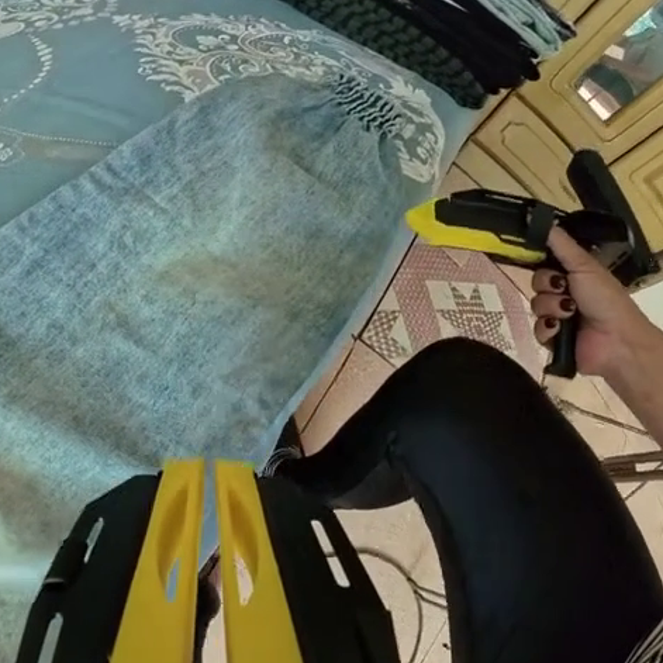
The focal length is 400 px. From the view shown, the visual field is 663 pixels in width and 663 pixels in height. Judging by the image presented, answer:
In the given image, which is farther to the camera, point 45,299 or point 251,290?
point 251,290

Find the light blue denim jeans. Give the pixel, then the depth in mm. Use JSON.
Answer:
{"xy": [85, 354], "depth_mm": 260}

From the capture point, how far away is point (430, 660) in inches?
36.09

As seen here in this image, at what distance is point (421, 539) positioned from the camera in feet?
3.35

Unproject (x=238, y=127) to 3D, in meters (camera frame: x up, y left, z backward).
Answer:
(0.239, 0.087, -0.437)

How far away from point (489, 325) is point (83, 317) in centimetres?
129.1

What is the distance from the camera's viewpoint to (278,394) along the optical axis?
299 millimetres

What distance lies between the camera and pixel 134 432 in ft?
0.81

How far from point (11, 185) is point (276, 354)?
321mm

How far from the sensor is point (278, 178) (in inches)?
16.48

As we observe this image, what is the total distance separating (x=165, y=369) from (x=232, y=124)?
0.31m

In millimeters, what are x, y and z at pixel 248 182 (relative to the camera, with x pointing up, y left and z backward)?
(155, 74, -402)

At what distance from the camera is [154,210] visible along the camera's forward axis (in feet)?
1.13

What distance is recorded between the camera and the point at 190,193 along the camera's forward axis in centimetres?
36.9

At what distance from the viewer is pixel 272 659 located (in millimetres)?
53

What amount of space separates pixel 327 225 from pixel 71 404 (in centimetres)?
29.3

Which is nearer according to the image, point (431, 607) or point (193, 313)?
point (193, 313)

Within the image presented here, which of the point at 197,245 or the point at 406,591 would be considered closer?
the point at 197,245
